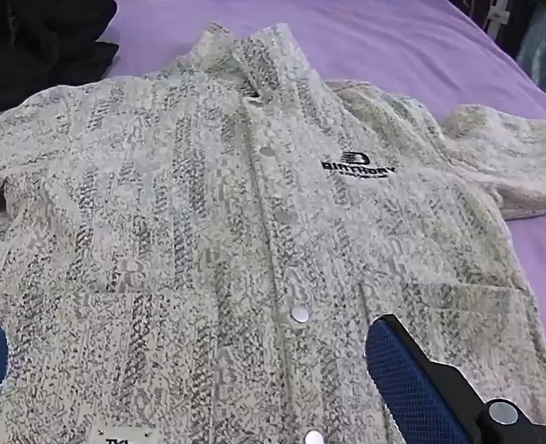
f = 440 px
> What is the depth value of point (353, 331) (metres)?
approximately 0.360 metres
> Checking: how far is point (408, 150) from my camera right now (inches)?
approximately 21.4 inches
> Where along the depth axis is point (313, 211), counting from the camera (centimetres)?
approximately 43.7 centimetres
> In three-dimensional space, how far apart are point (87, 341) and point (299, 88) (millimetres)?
approximately 430 millimetres
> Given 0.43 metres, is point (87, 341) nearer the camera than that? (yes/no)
yes
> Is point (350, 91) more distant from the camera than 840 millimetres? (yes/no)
no
